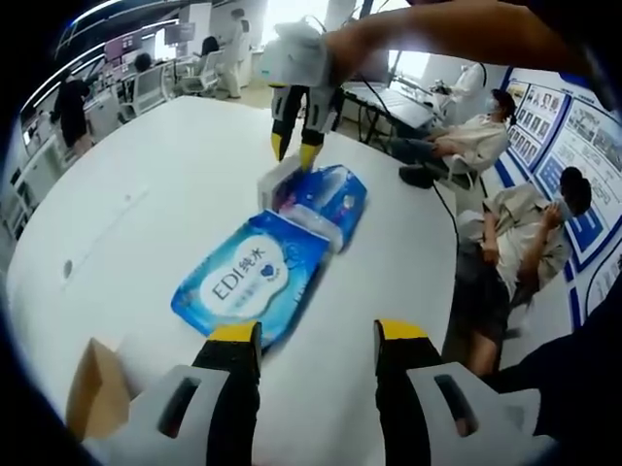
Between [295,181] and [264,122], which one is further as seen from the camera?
[264,122]

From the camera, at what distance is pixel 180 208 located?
28.5cm

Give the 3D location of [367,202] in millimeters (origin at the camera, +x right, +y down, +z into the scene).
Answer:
(89, -52, 365)

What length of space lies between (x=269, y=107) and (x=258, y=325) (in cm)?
306.3

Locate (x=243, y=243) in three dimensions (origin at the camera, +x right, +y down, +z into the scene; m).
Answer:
(-0.089, 0.014, 0.231)

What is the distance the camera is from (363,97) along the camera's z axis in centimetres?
48.3

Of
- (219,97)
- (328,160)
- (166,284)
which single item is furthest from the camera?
(219,97)

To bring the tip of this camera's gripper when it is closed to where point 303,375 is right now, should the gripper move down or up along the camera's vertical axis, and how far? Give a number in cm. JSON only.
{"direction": "down", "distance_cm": 10.7}

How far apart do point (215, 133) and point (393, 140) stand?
1253 mm

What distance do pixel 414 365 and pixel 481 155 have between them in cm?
149.8

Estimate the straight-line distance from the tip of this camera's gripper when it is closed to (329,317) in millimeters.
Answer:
119

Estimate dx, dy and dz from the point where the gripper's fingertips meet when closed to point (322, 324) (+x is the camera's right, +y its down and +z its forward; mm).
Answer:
(6, 60, 99)

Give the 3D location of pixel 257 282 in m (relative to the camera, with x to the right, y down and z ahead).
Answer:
(-0.065, 0.054, 0.205)

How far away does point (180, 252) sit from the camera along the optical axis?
9.47 inches

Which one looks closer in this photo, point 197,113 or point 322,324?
point 322,324

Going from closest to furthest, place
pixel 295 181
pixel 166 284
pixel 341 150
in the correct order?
pixel 166 284
pixel 295 181
pixel 341 150

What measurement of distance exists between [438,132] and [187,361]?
1.84 metres

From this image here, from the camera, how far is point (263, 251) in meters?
0.23

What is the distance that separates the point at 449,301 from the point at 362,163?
0.34m

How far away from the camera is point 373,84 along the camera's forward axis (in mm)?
594

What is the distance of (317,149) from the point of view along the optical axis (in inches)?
10.20

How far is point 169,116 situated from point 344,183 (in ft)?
2.33

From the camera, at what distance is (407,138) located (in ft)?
4.48

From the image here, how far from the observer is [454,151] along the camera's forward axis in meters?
1.13

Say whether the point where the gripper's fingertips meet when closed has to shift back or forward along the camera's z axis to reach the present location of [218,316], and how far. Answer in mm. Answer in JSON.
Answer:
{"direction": "forward", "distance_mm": 48}

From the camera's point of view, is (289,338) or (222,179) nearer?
(289,338)

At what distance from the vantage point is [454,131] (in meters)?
1.17
